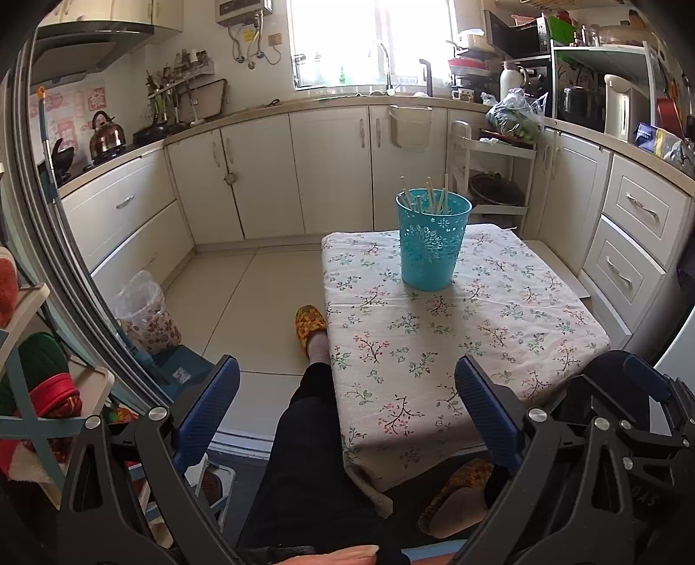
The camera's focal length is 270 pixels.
Can you tell how far the yellow slipper located at (309, 324) is from the camera?
About 0.865 m
Determine the additional camera distance of the spot at pixel (242, 141) over the spot at pixel (462, 124).
About 0.247 m
